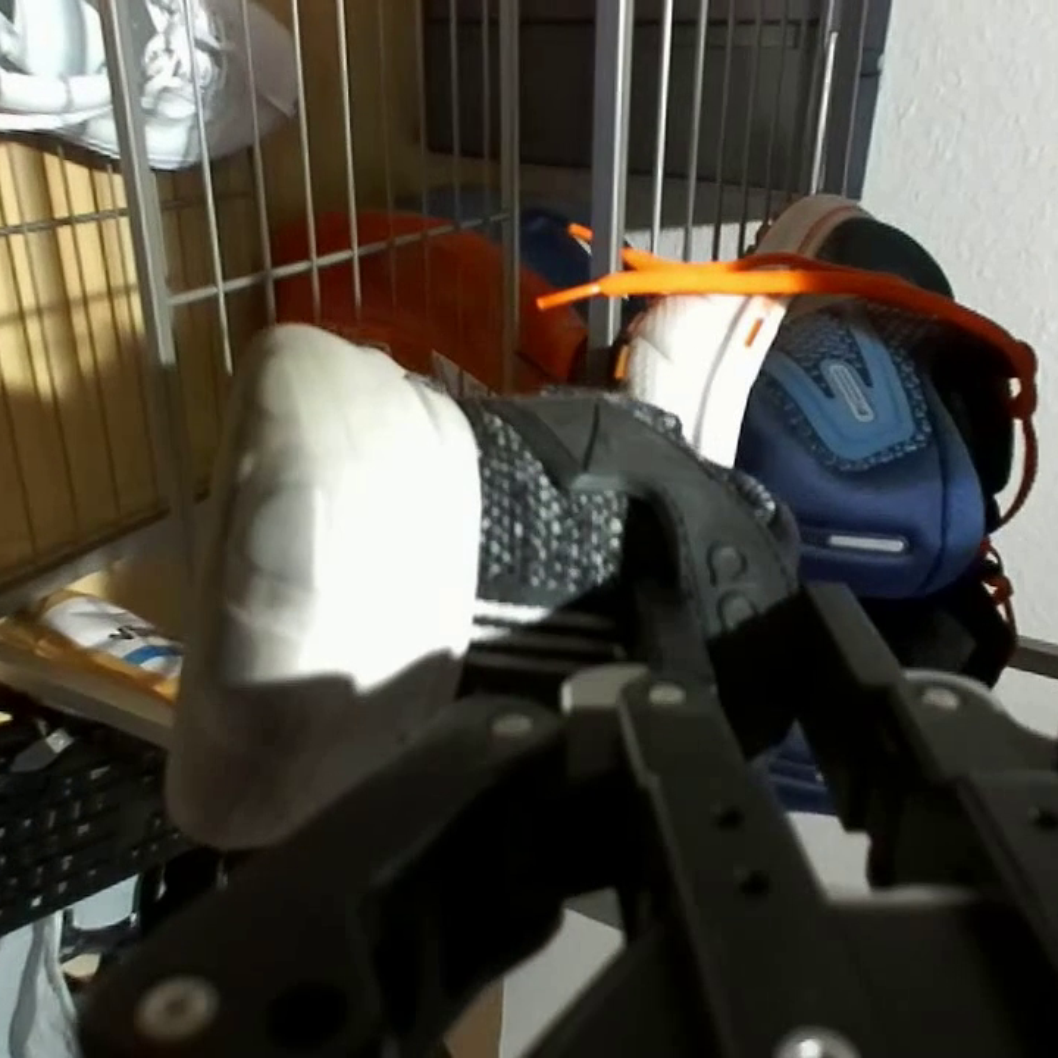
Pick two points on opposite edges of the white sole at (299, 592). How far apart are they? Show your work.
Actual span ≈ 4.0 cm
Opposite edges: (200, 576), (472, 620)
Apparent span = sqrt((472 - 200)^2 + (620 - 576)^2) = 276 px
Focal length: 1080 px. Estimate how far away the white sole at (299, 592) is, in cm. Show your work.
Distance from the camera = focal length * actual span / apparent span = 1080 * 4.0 / 276 = 15.7 cm
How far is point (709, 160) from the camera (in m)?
0.815
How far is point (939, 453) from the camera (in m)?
0.304
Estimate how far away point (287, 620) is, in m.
0.151
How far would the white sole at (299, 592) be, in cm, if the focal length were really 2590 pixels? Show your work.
Distance from the camera = focal length * actual span / apparent span = 2590 * 4.0 / 276 = 37.5 cm
